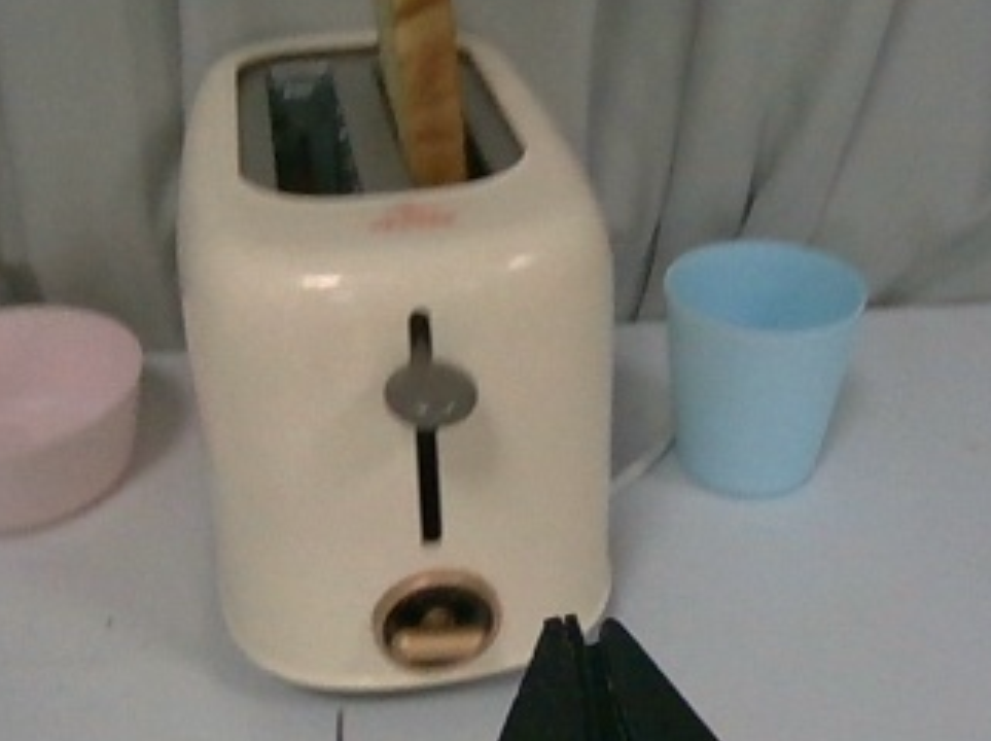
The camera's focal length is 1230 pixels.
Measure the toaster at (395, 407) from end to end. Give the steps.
Real size: about 17.8 cm
Endpoints: (395, 137), (395, 686)
Size in pixels = 686 - 137 = 549 px
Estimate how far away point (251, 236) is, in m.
0.340
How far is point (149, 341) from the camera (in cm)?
59.8
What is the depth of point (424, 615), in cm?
37.5
